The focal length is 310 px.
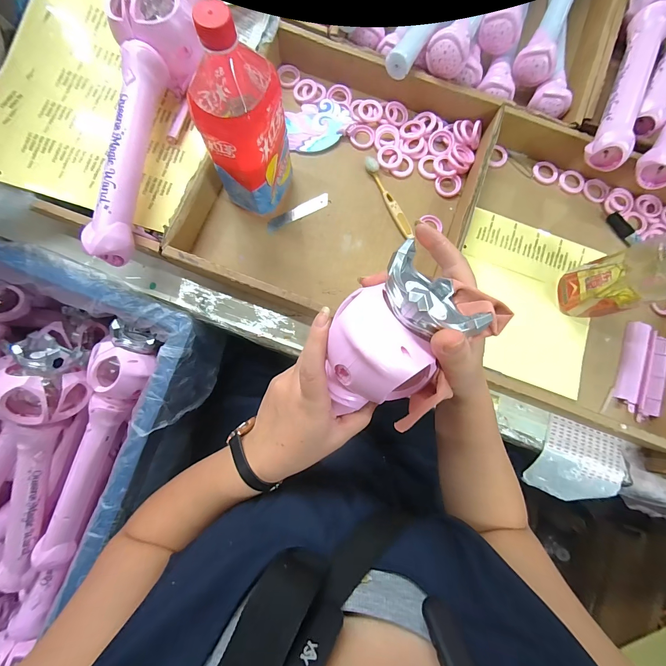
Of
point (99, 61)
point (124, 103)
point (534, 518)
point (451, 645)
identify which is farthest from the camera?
point (534, 518)

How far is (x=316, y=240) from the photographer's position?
17.74 inches

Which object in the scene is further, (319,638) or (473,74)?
(473,74)

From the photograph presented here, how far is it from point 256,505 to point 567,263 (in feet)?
1.672

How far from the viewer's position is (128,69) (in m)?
0.372

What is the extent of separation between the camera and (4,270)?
40.2cm

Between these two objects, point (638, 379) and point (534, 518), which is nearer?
point (638, 379)

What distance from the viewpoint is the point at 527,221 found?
475 millimetres

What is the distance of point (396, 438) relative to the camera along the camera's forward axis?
52.6 cm

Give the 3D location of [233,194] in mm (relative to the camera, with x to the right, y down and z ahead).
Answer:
(-131, -182, 414)

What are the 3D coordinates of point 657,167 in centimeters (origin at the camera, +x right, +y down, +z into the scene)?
(41.6, -21.2, 40.3)

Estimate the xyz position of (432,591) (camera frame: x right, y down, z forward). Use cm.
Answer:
(6.7, 17.5, 21.3)

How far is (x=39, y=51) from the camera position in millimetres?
400

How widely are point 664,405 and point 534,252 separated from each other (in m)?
0.263

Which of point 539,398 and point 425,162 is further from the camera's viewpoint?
point 425,162

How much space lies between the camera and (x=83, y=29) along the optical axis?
1.361 feet

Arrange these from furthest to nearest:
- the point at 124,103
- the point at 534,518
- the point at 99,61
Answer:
the point at 534,518 → the point at 99,61 → the point at 124,103

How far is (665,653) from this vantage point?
59.1cm

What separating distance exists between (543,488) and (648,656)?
1.722 ft

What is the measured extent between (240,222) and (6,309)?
460mm

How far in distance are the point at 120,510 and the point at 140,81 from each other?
51.3 centimetres

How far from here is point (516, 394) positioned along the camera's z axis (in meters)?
0.379

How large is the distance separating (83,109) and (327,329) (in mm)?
465
